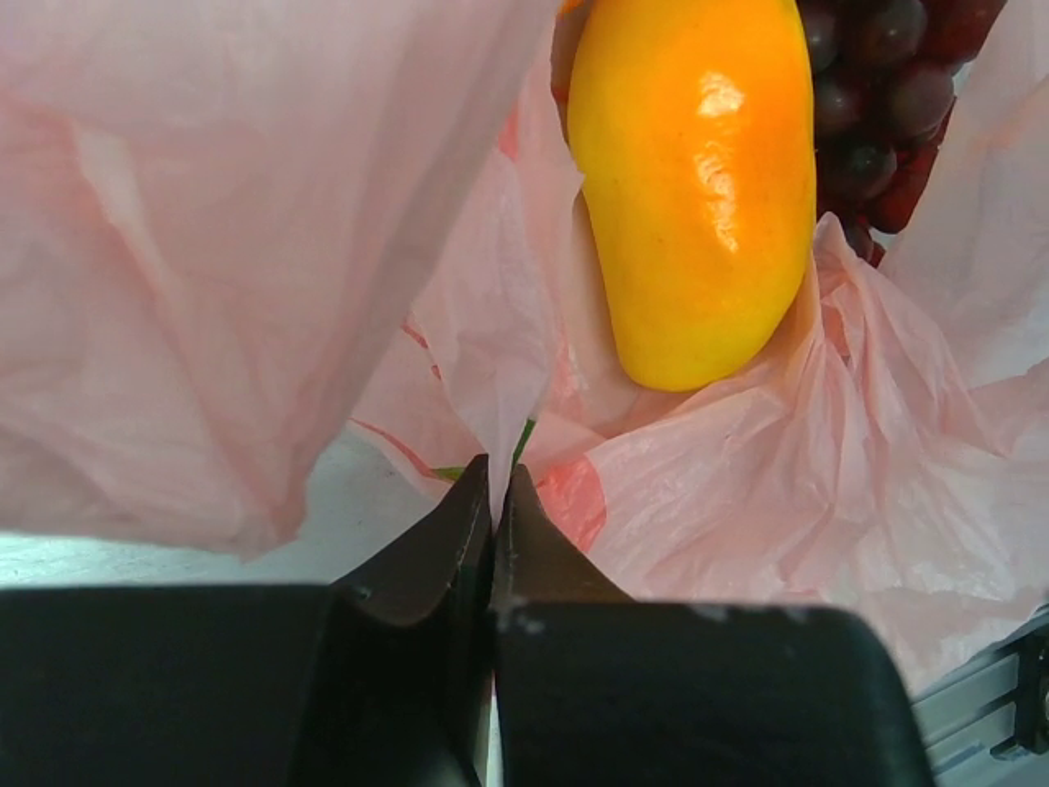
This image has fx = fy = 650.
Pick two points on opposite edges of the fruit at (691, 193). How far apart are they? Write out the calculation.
Physical size: about 6.0 cm
Edges: (585, 198), (814, 188)
Apparent size = sqrt((814 - 585)^2 + (198 - 188)^2) = 229 px
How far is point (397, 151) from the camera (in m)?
0.162
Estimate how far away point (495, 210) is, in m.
0.158
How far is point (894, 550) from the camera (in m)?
0.192
